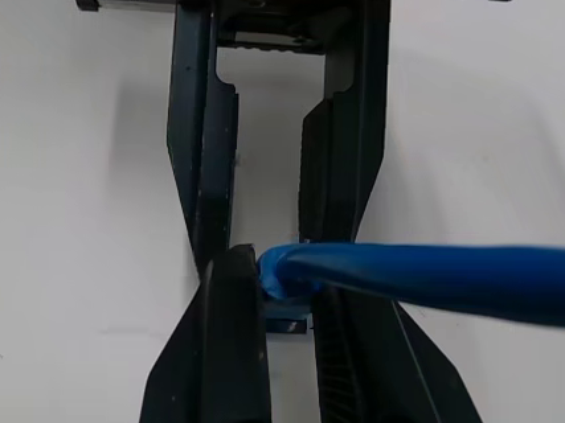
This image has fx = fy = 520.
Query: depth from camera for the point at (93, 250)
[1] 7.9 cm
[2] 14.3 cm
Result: 2
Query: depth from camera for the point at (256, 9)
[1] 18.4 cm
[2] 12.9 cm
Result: 2
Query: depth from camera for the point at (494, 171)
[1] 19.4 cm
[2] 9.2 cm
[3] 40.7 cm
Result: 1
